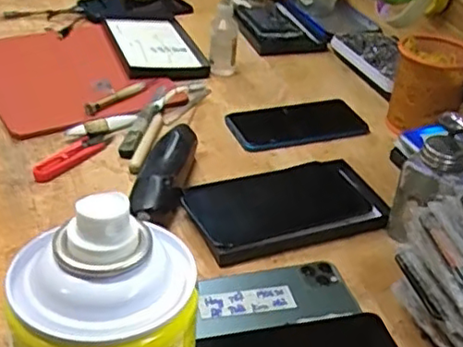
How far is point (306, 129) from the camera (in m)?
0.720
